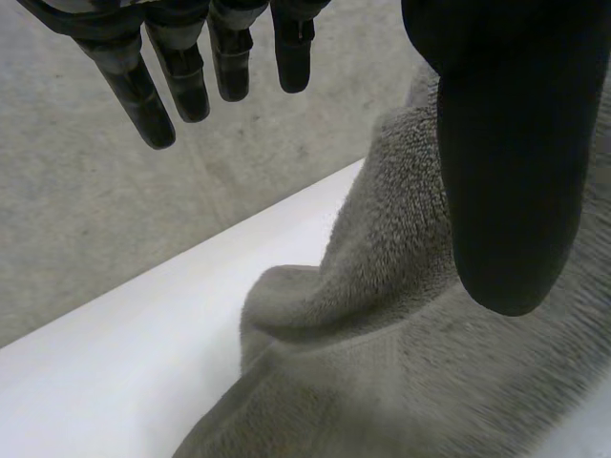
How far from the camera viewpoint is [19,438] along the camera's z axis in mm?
369

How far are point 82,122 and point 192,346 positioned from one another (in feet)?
1.232

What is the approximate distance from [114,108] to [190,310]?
335 mm

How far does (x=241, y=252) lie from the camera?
0.615 metres

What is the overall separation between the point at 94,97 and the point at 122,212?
177mm

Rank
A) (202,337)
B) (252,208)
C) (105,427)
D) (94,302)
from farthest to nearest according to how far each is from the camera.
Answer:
(252,208)
(94,302)
(202,337)
(105,427)

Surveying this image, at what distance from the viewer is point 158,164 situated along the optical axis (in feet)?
2.034

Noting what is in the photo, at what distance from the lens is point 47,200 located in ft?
1.780

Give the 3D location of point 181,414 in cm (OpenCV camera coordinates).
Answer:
(-12.3, 18.1, 36.8)

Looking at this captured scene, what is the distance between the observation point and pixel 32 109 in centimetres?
52.0

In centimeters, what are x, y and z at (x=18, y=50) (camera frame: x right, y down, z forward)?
(-39.0, -24.7, 50.4)

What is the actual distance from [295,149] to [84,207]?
39.4 centimetres

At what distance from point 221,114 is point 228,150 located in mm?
64

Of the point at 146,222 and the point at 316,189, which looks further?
the point at 316,189

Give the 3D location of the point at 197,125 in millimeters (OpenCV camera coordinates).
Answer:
(-189, -185, 646)

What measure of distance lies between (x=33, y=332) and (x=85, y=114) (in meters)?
0.330

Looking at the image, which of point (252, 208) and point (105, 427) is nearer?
point (105, 427)

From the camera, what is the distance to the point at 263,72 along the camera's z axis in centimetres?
69.9

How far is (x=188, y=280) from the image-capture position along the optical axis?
57.5 cm

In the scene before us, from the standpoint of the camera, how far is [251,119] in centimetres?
70.1

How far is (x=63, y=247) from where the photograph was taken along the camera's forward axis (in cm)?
56.1

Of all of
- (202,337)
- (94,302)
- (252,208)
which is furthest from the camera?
(252,208)
